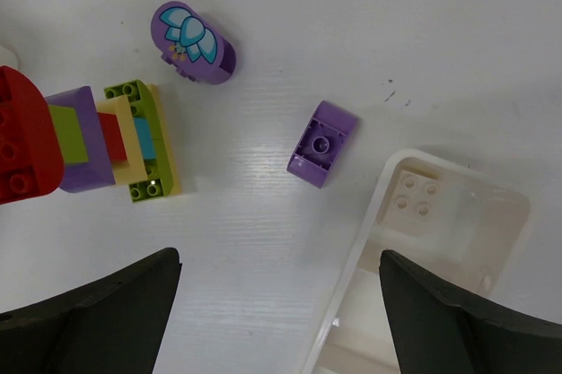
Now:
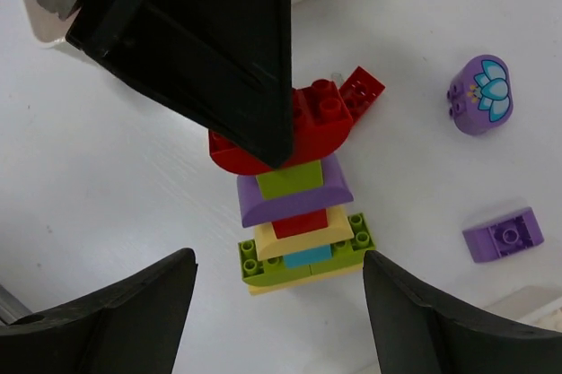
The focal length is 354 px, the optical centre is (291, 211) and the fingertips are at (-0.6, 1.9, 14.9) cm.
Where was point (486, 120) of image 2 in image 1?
[207, 66]
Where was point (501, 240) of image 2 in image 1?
[314, 155]
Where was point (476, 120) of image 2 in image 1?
[197, 73]
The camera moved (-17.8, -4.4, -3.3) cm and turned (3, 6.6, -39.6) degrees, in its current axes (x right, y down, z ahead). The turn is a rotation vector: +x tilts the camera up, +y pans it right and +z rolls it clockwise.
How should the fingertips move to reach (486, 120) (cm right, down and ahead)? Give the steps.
Match in image 1: (207, 66)
Lens distortion: small
Without the rotation = (207, 66) rotated by (-3, -6.6, 39.6) degrees = (275, 50)
Parallax in x = 275 - 486 = -211 px
Pixels from centre = 275 - 291 = -16 px
Depth = (focal length * move right - pixels from centre * move ahead) / parallax = (354 * (-17.8) - (-16) * (-3.3)) / (-211) = (-6301.2 - 52.8) / (-211) = -6354 / (-211) = 30.1 cm
Right of the camera: about 16.8 cm
Down from the camera: about -7.9 cm
Offset = (right, down, depth) - fingertips = (16.8, -7.9, 30.1) - (-0.6, 1.9, 14.9) = (17.4, -9.8, 15.2) cm
If I closed now, would that point be between the fingertips? no
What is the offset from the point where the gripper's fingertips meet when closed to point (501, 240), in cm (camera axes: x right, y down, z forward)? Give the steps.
Match in image 1: (314, 155)
Lens distortion: small
Without the rotation = (314, 155) rotated by (-3, -6.6, 39.6) degrees = (300, 186)
Parallax in x = 300 - 501 = -201 px
Pixels from centre = 300 - 291 = 9 px
Depth = (focal length * move right - pixels from centre * move ahead) / parallax = (354 * (-17.8) - 9 * (-3.3)) / (-201) = (-6301.2 - (-29.7)) / (-201) = -6271.5 / (-201) = 31.2 cm
Right of the camera: about 18.7 cm
Down from the camera: about 2.6 cm
Offset = (right, down, depth) - fingertips = (18.7, 2.6, 31.2) - (-0.6, 1.9, 14.9) = (19.3, 0.7, 16.3) cm
If I closed now, would that point be between the fingertips? no
